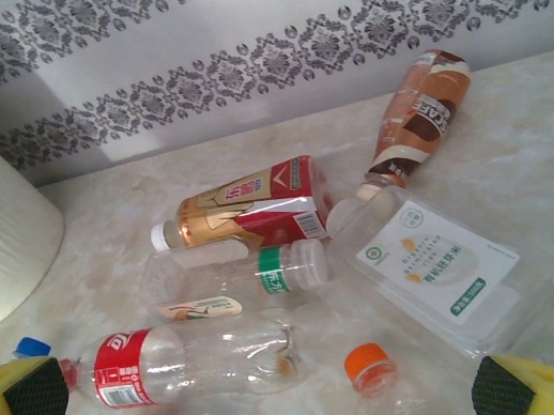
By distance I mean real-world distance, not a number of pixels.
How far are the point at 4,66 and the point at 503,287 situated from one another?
1.990ft

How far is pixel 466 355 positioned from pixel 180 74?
43.6 cm

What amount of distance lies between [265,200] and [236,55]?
21.5 cm

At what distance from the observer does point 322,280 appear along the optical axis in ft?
1.099

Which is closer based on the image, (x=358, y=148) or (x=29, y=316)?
(x=358, y=148)

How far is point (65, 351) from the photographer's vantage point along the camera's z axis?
43.9 cm

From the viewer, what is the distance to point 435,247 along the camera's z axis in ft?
0.938

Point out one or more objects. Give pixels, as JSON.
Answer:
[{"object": "clear flat box", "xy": [440, 267]}]

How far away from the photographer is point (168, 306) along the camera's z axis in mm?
363

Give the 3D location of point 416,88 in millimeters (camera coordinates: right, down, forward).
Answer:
(124, -106, 380)

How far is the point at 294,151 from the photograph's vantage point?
490 mm

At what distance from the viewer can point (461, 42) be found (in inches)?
17.67

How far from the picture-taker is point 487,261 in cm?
26.4

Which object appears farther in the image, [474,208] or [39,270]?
[39,270]

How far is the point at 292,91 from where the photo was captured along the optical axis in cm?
51.9

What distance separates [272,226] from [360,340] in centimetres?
12.0

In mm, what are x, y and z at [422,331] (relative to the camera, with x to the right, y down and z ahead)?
(106, 90, 304)
